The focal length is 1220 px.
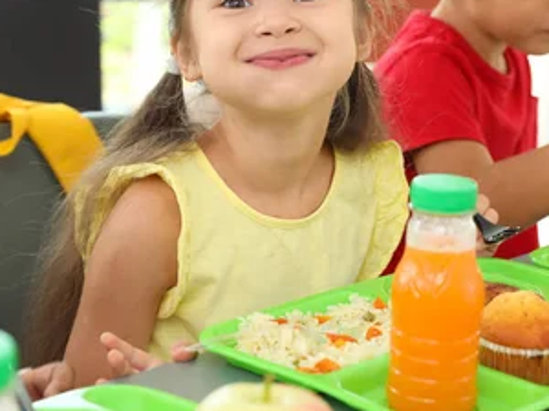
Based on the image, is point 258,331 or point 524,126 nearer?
point 258,331

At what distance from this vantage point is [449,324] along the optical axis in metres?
0.92

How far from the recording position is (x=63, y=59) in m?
2.60

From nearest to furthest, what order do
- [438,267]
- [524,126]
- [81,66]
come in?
1. [438,267]
2. [524,126]
3. [81,66]

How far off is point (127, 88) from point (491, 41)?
11.4 ft

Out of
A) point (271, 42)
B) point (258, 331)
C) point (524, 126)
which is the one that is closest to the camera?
point (258, 331)

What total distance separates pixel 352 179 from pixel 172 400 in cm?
67

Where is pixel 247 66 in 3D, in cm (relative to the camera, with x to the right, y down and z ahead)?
(-3, -15, 133)

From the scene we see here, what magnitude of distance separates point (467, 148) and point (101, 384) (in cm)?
91

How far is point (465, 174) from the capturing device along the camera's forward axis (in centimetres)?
173

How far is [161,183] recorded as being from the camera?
1.42 metres

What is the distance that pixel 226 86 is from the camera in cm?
135

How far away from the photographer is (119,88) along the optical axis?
17.3 ft

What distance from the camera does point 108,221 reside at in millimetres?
1396

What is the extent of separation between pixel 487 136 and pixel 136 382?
3.45 ft

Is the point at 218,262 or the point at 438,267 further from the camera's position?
the point at 218,262

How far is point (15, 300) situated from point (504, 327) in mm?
720

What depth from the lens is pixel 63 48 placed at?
8.46ft

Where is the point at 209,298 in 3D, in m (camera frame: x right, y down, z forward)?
(-0.08, 0.11, 1.42)

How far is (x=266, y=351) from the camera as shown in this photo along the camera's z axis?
107cm

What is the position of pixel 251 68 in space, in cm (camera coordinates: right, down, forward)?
(-2, -15, 133)

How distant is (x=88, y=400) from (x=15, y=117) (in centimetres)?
66
